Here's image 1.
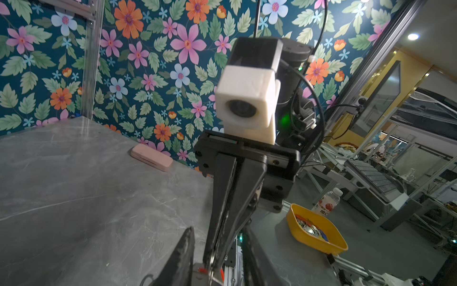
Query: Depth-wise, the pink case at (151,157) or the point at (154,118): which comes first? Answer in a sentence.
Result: The pink case at (151,157) is closest.
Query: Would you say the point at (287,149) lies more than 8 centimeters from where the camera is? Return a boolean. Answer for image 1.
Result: True
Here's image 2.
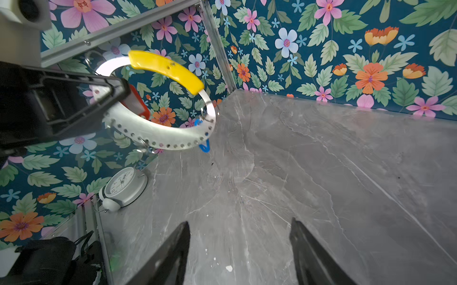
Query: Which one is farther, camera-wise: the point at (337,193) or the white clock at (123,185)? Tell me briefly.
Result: Probably the white clock at (123,185).
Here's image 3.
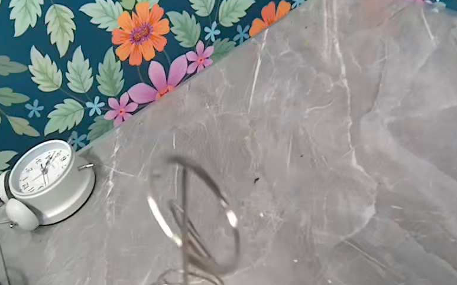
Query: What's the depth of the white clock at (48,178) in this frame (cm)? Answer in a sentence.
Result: The depth is 53.2 centimeters.
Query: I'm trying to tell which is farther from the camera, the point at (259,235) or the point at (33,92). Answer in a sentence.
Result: That's the point at (33,92).
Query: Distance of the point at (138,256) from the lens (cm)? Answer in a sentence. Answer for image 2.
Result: It's about 6.9 centimeters away.
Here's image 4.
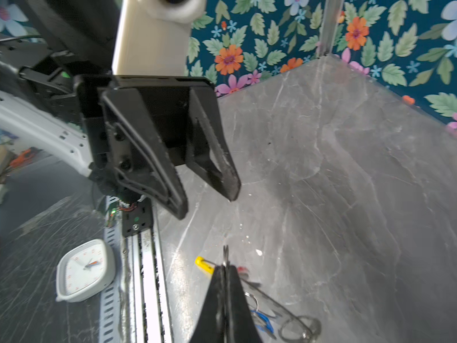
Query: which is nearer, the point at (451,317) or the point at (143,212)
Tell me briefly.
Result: Going with the point at (451,317).
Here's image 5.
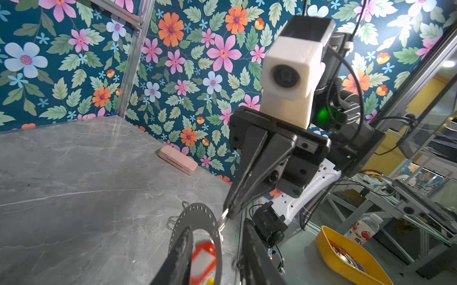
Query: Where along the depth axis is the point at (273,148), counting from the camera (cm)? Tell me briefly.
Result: Roughly 15.3 centimeters from the viewpoint.
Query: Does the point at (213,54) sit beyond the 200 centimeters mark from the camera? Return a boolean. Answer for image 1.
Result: False
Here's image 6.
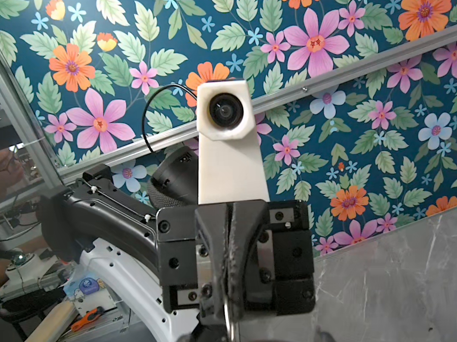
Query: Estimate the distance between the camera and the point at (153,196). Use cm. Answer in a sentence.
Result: I'd estimate 27.6 centimeters.
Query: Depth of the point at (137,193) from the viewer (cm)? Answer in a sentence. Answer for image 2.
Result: I'd estimate 50.7 centimeters.
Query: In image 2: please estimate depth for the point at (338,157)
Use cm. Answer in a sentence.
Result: The depth is 39.0 centimeters.
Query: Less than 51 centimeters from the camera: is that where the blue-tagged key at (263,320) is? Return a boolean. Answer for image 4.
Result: True
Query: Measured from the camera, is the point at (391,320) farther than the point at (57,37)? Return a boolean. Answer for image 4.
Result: True
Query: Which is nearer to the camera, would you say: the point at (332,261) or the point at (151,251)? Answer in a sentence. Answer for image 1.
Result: The point at (151,251) is closest.
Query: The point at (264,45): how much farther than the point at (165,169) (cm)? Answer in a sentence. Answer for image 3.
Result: That's about 15.8 centimeters.
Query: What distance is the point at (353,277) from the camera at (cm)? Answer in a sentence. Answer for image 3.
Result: The depth is 38.6 centimeters.
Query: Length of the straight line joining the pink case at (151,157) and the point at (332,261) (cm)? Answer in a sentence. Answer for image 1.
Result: They're about 83.1 centimeters apart.
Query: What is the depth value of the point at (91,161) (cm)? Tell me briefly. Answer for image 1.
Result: Maybe 55.7 centimeters.
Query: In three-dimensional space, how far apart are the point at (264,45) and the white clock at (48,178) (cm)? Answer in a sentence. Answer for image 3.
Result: My estimate is 40.4 centimeters.
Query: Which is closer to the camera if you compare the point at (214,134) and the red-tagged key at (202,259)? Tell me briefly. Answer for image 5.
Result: The red-tagged key at (202,259), it seems.
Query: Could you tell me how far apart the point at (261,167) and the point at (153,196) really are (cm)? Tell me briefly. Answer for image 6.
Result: Close to 12.1 centimeters.
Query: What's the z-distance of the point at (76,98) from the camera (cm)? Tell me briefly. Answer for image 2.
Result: About 17.4 centimeters.
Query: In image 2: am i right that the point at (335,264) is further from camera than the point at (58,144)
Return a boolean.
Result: False
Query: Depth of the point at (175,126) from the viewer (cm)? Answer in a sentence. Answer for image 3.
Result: The depth is 61.4 centimeters.
